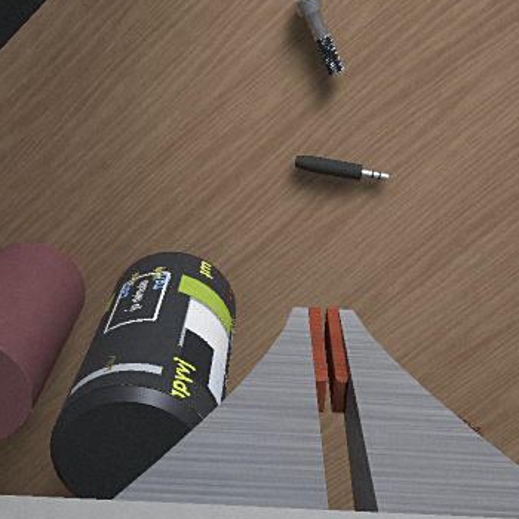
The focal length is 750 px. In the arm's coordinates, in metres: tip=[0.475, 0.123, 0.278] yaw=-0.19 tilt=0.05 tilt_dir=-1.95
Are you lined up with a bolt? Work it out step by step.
Bolt: at (319, 30)
Spot straight below the gripper: (300, 36)
Offset right in the image ≈ 0.008 m
Offset up in the image ≈ 0.005 m
Image right, in the arm's axes = (cos(yaw), sin(yaw)) = (cos(-0.19), sin(-0.19)) = (0.982, -0.189)
Image up, in the arm's axes = (-sin(yaw), cos(yaw)) = (0.189, 0.982)
Move = offset right * image right + offset up * image up = 0.008 * (0.982, -0.189) + 0.005 * (0.189, 0.982) = (0.009, 0.003) m
Goal = tip + move = (0.475, 0.123) + (0.009, 0.003) = (0.484, 0.126) m
Length of the move = sqrt(0.009^2 + 0.003^2) = 0.009 m
Lined up (within 0.02 m)? 0.009 < 0.02, so yes
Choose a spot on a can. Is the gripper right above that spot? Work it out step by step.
Can: at (146, 374)
Spot straight below the gripper: (300, 36)
Offset right in the image ≈ -0.053 m
Offset up in the image ≈ -0.114 m
Image right, in the arm's axes = (cos(yaw), sin(yaw)) = (cos(-0.19), sin(-0.19)) = (0.982, -0.189)
Image up, in the arm's axes = (-sin(yaw), cos(yaw)) = (0.189, 0.982)
Move = offset right * image right + offset up * image up = -0.053 * (0.982, -0.189) + (-0.114) * (0.189, 0.982) = (-0.074, -0.102) m
Goal = tip + move = (0.475, 0.123) + (-0.074, -0.102) = (0.401, 0.021) m
Length of the move = sqrt((-0.074)^2 + (-0.102)^2) = 0.126 m
Lined up (within 0.02 m)? 0.126 >= 0.02, so no
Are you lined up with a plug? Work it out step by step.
Plug: at (337, 168)
Spot straight below the gripper: (300, 36)
Offset right in the image ≈ 0.023 m
Offset up in the image ≈ -0.062 m
Image right, in the arm's axes = (cos(yaw), sin(yaw)) = (cos(-0.19), sin(-0.19)) = (0.982, -0.189)
Image up, in the arm's axes = (-sin(yaw), cos(yaw)) = (0.189, 0.982)
Move = offset right * image right + offset up * image up = 0.023 * (0.982, -0.189) + (-0.062) * (0.189, 0.982) = (0.011, -0.065) m
Goal = tip + move = (0.475, 0.123) + (0.011, -0.065) = (0.486, 0.058) m
Length of the move = sqrt(0.011^2 + (-0.065)^2) = 0.066 m
Lined up (within 0.02 m)? 0.066 >= 0.02, so no
